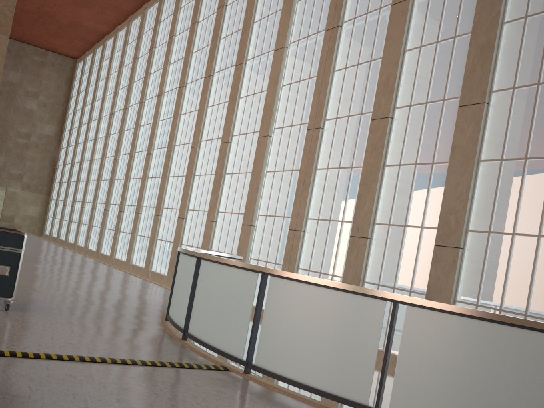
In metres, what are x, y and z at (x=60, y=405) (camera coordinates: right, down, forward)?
(-2.25, 2.14, 6.11)

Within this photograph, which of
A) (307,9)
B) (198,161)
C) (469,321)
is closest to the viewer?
(469,321)

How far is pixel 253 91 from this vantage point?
81.7 ft

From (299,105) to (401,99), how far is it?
17.4ft

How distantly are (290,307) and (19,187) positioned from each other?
52.6 m

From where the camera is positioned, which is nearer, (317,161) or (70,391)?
(70,391)

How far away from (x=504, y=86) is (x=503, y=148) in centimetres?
153

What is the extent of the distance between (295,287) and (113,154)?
1348 inches

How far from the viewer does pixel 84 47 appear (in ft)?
176

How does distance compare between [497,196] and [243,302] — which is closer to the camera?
[243,302]

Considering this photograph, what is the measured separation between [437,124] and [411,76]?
6.42 ft

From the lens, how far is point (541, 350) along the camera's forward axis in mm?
7202

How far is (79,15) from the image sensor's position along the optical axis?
45.4 meters

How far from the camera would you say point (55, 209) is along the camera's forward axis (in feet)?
175

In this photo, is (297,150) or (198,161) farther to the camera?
(198,161)

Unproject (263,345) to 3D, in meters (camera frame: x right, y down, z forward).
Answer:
(-0.14, 2.24, 9.22)

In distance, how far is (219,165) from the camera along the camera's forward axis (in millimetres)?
25934

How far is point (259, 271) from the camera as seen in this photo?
31.4ft

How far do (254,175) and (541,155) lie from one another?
12.1 meters

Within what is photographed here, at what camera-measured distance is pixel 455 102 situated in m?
15.2

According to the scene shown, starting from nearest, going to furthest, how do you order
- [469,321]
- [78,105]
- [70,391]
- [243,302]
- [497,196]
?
[70,391] → [469,321] → [243,302] → [497,196] → [78,105]

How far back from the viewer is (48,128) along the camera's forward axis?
186ft

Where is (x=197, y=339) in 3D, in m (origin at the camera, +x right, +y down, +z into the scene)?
(-1.39, 2.51, 10.79)
